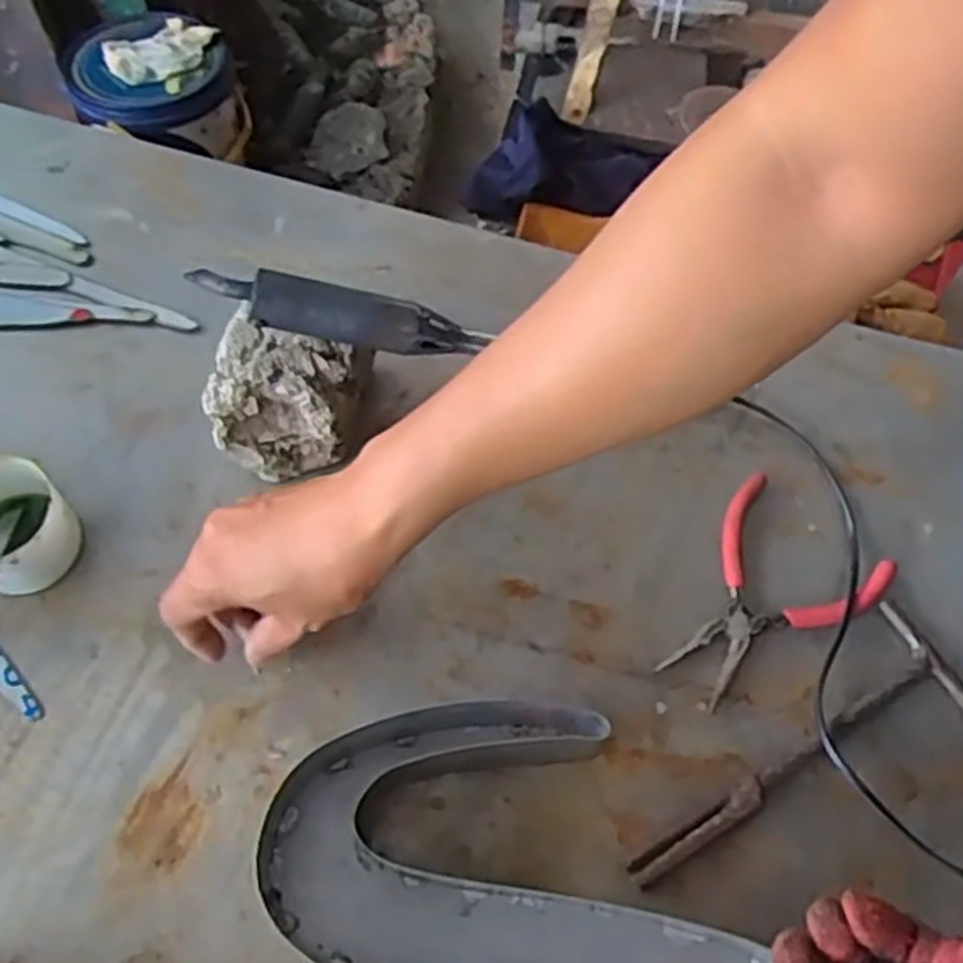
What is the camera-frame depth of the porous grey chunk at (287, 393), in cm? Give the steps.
Edge pixels: (208, 375), (353, 433)
Actual size across the view ≈ 9.5 cm
Size in pixels = √((353 - 208)² + (433 - 375)²) = 156 px
Focal length ≈ 920 px
Depth = focal length · actual size / size in pixels = 920 · 9.5 / 156 = 56.0 cm
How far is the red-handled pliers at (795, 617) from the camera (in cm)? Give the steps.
Edge pixels: (655, 672), (896, 566)
Actual size across the view ≈ 15.7 cm
Size in pixels = √((896 - 655)² + (672 - 566)²) = 263 px
Depth = focal length · actual size / size in pixels = 920 · 15.7 / 263 = 54.9 cm
